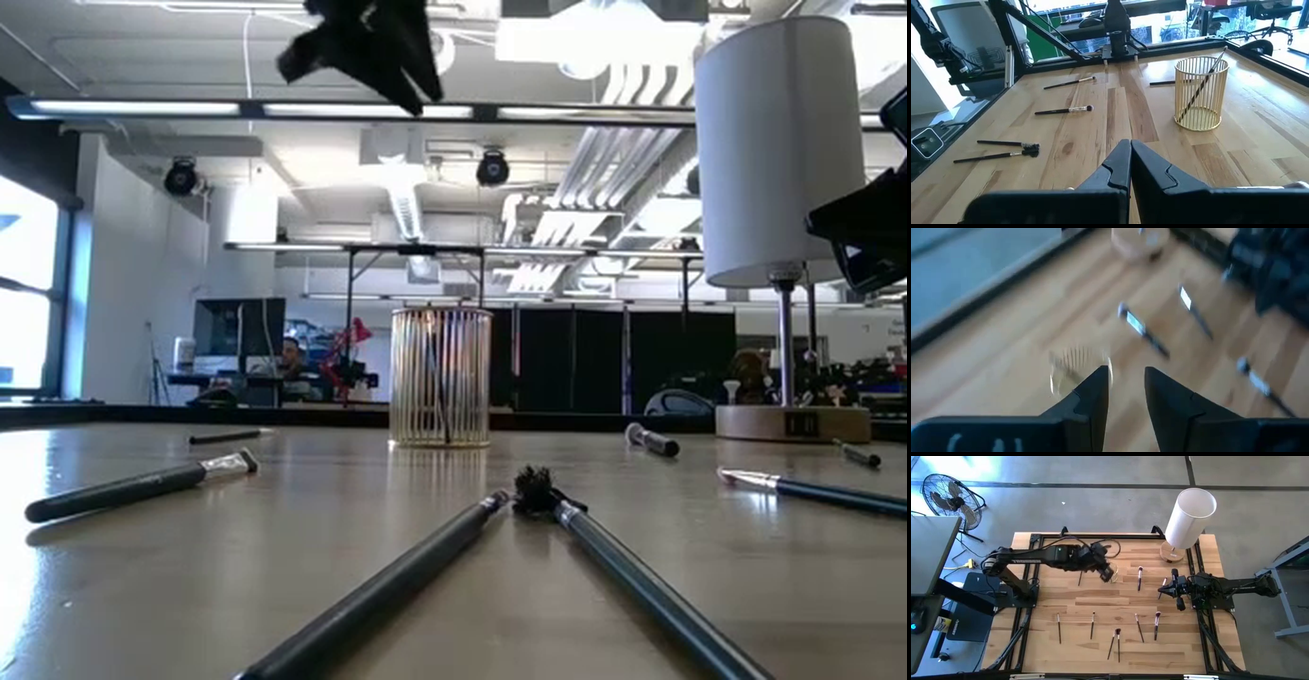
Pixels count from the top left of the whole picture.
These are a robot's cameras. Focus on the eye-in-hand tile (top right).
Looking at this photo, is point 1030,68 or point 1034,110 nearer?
point 1034,110

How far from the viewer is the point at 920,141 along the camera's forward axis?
1.186 feet

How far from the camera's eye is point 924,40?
61.5 cm

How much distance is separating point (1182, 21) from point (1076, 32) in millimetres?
2610

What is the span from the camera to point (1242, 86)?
0.439 meters

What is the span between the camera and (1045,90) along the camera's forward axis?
0.574m

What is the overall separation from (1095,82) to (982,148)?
1.045ft

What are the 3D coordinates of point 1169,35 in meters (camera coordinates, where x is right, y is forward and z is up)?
(0.895, 3.271, 1.270)

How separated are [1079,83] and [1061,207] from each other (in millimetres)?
569

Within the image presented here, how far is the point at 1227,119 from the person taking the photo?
0.347 meters

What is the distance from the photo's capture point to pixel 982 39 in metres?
1.518

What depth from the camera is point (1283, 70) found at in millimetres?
455

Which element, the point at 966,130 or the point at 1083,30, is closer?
the point at 966,130

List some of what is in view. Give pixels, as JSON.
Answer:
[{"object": "transparent yellowish cup", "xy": [1201, 93]}]

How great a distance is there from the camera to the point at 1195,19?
3151 mm

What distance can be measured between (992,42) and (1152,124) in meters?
1.644

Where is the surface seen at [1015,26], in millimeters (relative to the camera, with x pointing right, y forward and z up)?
(-338, 681, 295)

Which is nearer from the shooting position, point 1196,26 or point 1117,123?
point 1117,123
